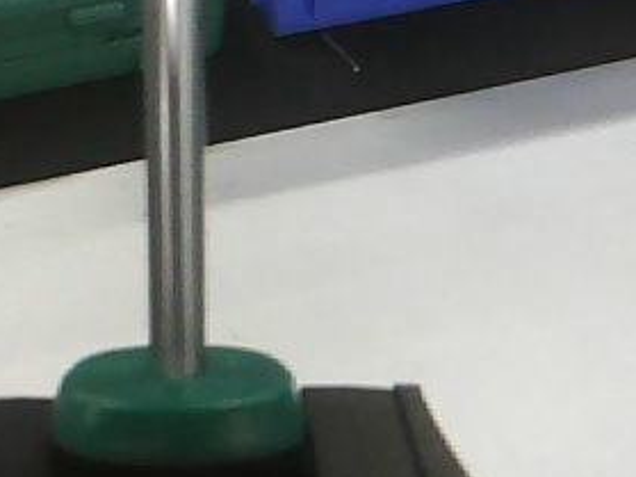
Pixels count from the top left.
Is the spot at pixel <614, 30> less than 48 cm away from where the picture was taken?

No

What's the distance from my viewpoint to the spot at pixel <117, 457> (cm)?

9.6

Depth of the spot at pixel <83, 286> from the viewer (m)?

0.681

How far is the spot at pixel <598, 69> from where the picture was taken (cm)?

87.8

